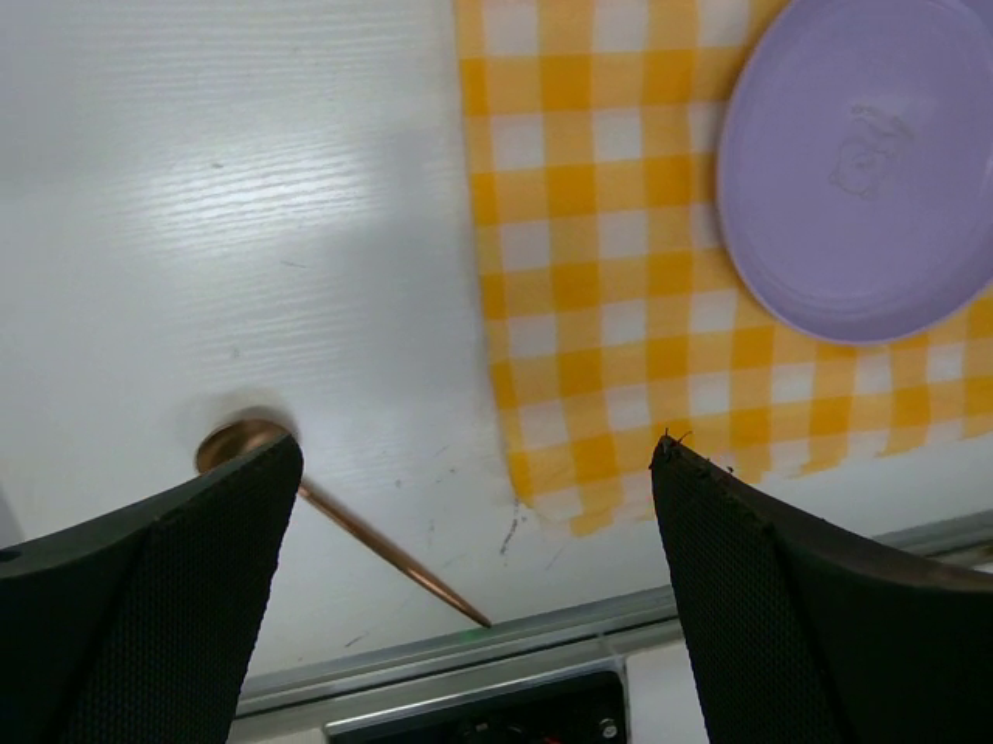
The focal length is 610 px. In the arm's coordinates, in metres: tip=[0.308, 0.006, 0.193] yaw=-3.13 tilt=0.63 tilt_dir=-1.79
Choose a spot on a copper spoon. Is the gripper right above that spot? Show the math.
Copper spoon: pixel (239, 437)
Going straight down, the gripper lands at: (430, 317)
Gap right in the image ≈ -0.098 m
Gap up in the image ≈ -0.055 m
Image right, in the arm's axes = (cos(yaw), sin(yaw)) = (cos(-3.13), sin(-3.13)) = (-1.000, -0.012)
Image up, in the arm's axes = (-sin(yaw), cos(yaw)) = (0.012, -1.000)
Move = gap right · image right + gap up · image up = -0.098 · (-1.000, -0.012) + (-0.055) · (0.012, -1.000) = (0.097, 0.056) m
Goal = tip + move = (0.308, 0.006) + (0.097, 0.056) = (0.405, 0.062) m
Distance to move = √(0.097² + 0.056²) = 0.112 m
Lined up (within 0.02 m)? 0.112 ≥ 0.02, so no
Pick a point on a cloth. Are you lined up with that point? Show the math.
Cloth: pixel (629, 334)
Going straight down, the gripper lands at: (430, 317)
Gap right in the image ≈ 0.109 m
Gap up in the image ≈ -0.011 m
Image right, in the arm's axes = (cos(yaw), sin(yaw)) = (cos(-3.13), sin(-3.13)) = (-1.000, -0.012)
Image up, in the arm's axes = (-sin(yaw), cos(yaw)) = (0.012, -1.000)
Move = gap right · image right + gap up · image up = 0.109 · (-1.000, -0.012) + (-0.011) · (0.012, -1.000) = (-0.109, 0.010) m
Goal = tip + move = (0.308, 0.006) + (-0.109, 0.010) = (0.199, 0.016) m
Distance to move = √((-0.109)² + 0.010²) = 0.109 m
Lined up (within 0.02 m)? 0.109 ≥ 0.02, so no
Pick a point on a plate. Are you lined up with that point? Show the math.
Plate: pixel (857, 148)
Going straight down, the gripper lands at: (430, 317)
Gap right in the image ≈ 0.230 m
Gap up in the image ≈ 0.089 m
Image right, in the arm's axes = (cos(yaw), sin(yaw)) = (cos(-3.13), sin(-3.13)) = (-1.000, -0.012)
Image up, in the arm's axes = (-sin(yaw), cos(yaw)) = (0.012, -1.000)
Move = gap right · image right + gap up · image up = 0.230 · (-1.000, -0.012) + 0.089 · (0.012, -1.000) = (-0.229, -0.092) m
Goal = tip + move = (0.308, 0.006) + (-0.229, -0.092) = (0.079, -0.086) m
Distance to move = √((-0.229)² + (-0.092)²) = 0.247 m
Lined up (within 0.02 m)? 0.247 ≥ 0.02, so no
